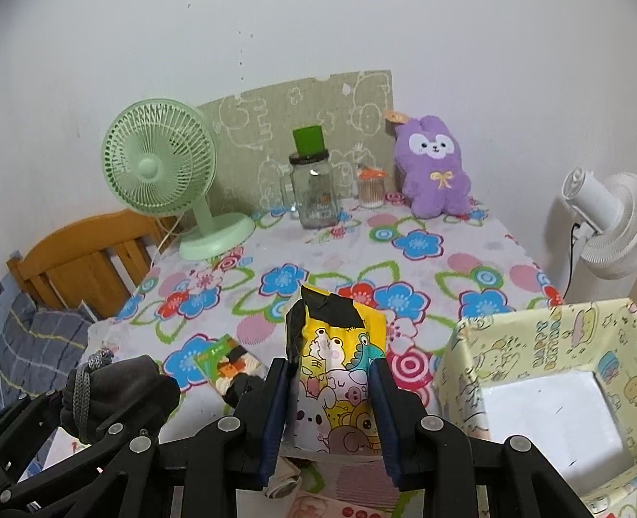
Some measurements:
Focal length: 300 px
Query: Find the distance between the spot at pixel (371, 81) and the camera.
Result: 53.6cm
Query: Find the distance between the spot at pixel (385, 141) and the camera.
Result: 60.6cm
Query: Find the distance between the spot at pixel (403, 278) and the camera.
Result: 39.8cm
Query: Find the distance between the spot at pixel (275, 186) and the camera.
Result: 67.3cm
Query: Find the distance between the spot at pixel (388, 172) and the camera.
Result: 64.3cm
Query: Find the distance between the spot at pixel (544, 293) and the camera.
Result: 31.7cm
Query: What's the range from the camera to the spot at pixel (250, 58)?
Result: 51.2cm
Query: Measure the spot at pixel (544, 293) to the spot at pixel (275, 186), straight line.
Result: 57.8cm
